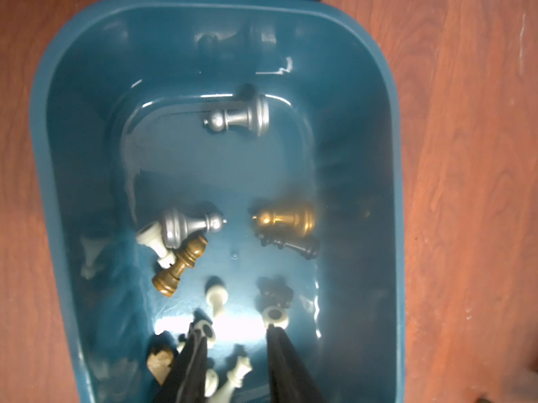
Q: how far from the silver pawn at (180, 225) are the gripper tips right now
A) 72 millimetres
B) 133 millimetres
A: A) 72 millimetres
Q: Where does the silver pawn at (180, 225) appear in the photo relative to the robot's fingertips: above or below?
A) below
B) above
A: B) above
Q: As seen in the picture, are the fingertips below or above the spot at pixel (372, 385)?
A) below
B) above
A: B) above
